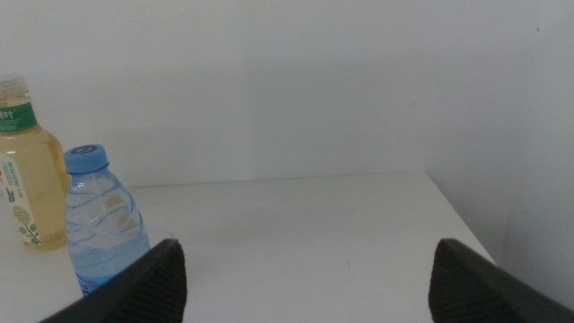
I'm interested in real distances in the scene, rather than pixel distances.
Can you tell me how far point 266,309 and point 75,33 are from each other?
1.513 feet

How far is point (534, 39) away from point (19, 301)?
0.718 meters

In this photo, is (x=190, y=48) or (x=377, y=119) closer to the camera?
(x=190, y=48)

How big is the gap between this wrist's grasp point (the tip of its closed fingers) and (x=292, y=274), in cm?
31.6

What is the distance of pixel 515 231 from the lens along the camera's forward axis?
65.7 cm

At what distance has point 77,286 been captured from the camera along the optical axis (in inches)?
16.90

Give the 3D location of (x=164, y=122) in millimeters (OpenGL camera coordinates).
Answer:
(-178, 63, -619)

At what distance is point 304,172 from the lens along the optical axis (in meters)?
0.652

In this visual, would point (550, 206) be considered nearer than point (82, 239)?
No

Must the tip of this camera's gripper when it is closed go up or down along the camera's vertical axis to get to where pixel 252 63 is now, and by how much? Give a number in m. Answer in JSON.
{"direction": "up", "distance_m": 0.177}

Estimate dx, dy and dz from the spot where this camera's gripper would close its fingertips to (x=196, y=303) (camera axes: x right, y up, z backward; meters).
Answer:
(-0.089, -0.103, -0.273)

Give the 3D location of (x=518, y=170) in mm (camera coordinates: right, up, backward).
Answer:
(373, -11, -639)

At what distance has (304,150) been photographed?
2.093ft

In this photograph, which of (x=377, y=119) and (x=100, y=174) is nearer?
(x=100, y=174)

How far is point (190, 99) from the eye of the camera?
606 mm

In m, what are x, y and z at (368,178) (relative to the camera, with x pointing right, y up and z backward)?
(0.138, -0.023, -0.645)

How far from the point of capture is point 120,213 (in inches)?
13.56

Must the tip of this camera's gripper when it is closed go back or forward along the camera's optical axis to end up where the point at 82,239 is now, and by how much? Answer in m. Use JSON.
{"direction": "forward", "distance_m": 0.220}

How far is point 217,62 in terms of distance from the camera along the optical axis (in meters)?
0.585

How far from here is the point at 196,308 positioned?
385mm

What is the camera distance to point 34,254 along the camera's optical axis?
1.631 feet

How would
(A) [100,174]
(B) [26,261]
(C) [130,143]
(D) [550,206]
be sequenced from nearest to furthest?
1. (A) [100,174]
2. (B) [26,261]
3. (D) [550,206]
4. (C) [130,143]

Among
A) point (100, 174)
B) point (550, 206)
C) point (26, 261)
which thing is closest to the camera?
point (100, 174)

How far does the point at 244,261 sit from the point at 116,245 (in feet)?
0.498

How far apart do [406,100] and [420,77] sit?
0.124ft

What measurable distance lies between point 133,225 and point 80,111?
0.339 metres

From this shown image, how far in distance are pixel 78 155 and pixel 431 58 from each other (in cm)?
48.1
